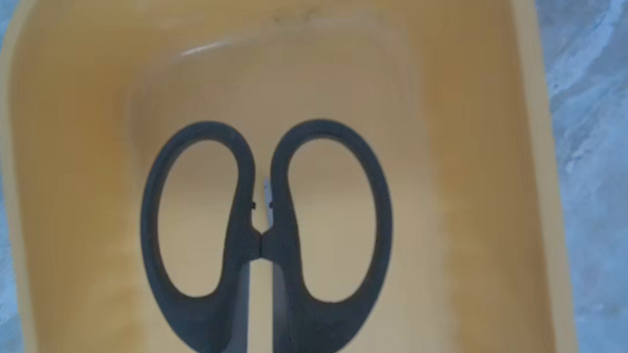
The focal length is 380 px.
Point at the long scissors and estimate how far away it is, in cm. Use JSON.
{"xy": [314, 325], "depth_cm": 8.8}
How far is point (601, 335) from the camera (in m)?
0.156
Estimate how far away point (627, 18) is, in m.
0.150
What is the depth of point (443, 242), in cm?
16.2
